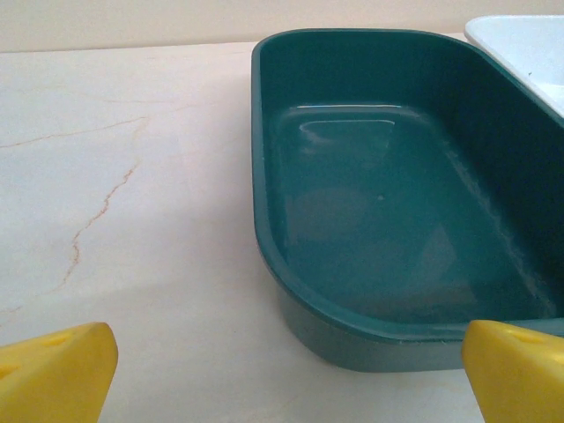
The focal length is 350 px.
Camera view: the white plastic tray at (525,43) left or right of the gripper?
right
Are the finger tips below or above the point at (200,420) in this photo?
above
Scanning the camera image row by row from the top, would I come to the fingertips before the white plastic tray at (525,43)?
no
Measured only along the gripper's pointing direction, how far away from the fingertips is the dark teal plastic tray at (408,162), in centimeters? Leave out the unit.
18
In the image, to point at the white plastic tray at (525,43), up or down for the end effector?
up
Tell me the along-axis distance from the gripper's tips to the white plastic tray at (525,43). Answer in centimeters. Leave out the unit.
28
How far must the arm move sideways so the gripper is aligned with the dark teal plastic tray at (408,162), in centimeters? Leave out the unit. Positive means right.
9
